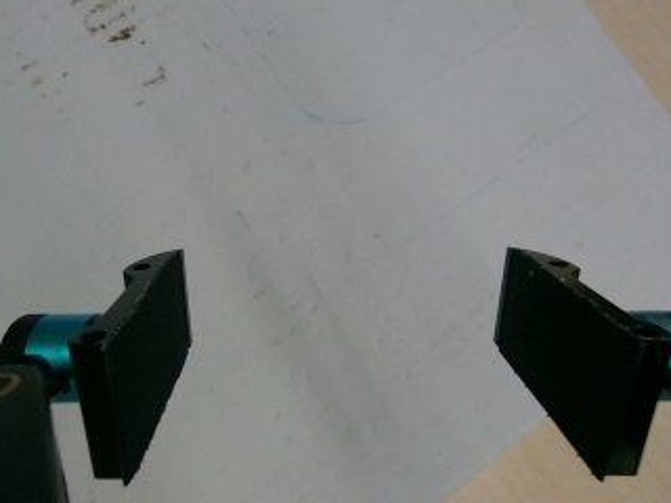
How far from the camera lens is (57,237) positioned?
0.23 meters

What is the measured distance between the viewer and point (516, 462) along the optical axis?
259 mm

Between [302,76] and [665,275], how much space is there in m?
0.25

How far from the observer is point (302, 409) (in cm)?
23.7

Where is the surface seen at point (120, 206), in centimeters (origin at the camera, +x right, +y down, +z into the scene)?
(-11.6, -2.4, 23.6)

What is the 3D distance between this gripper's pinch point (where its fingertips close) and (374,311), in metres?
0.14

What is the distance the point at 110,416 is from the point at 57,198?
0.688 feet

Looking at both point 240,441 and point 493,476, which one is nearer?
point 240,441

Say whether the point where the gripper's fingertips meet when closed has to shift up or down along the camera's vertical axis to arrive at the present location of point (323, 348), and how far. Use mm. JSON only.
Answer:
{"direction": "down", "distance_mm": 46}

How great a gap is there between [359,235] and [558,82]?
0.17 m

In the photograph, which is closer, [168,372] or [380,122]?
[168,372]

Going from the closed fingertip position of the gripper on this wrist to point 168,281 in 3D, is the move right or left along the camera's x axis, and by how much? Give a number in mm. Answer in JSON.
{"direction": "left", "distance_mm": 32}

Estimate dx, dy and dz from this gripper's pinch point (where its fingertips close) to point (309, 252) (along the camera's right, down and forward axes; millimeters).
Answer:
(-13, -6, 138)

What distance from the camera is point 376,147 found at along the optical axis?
0.27 m

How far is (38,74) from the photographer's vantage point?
23.9cm

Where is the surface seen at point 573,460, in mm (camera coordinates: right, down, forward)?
(132, 117, 266)

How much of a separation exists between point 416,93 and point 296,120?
0.07 metres

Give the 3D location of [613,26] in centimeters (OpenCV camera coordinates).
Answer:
(18.9, -15.5, 32.8)

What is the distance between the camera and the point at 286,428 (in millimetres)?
234

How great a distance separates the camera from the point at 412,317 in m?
0.26

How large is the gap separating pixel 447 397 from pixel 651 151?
0.20 metres

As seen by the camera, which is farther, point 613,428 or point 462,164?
point 462,164

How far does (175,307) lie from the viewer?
9.1cm

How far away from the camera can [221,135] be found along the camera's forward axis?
9.92 inches

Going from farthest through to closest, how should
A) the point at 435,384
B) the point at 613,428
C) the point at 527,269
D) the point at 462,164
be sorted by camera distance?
the point at 462,164 → the point at 435,384 → the point at 527,269 → the point at 613,428

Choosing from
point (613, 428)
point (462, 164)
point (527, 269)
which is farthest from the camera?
point (462, 164)

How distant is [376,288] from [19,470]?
0.22 meters
